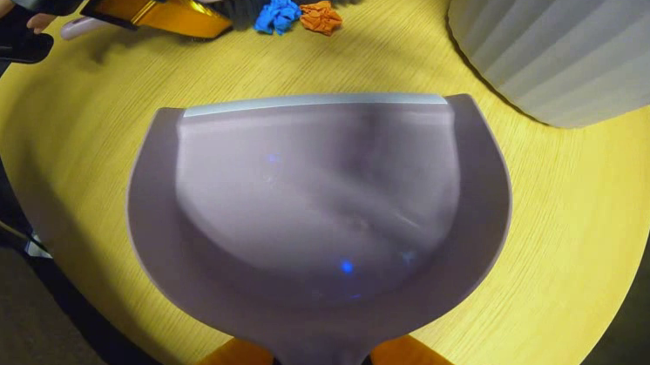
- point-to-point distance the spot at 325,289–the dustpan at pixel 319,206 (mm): 56
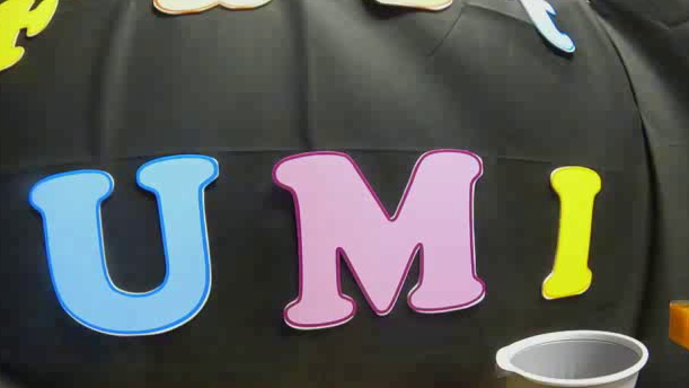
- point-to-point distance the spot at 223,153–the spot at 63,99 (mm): 318
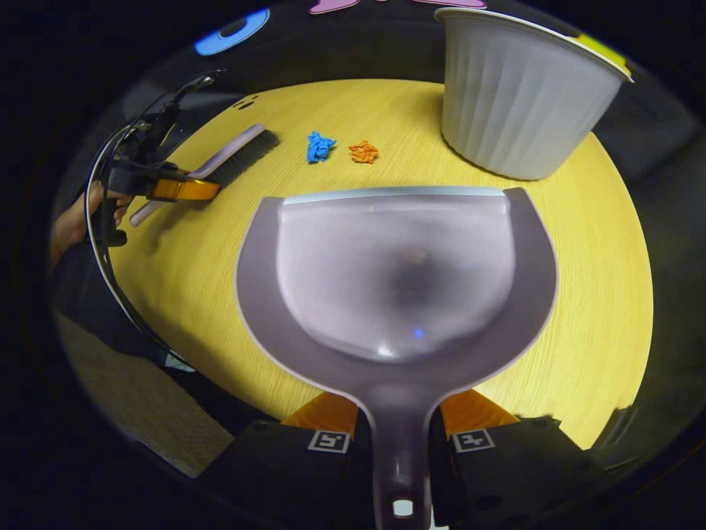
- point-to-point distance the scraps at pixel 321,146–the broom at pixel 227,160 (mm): 157
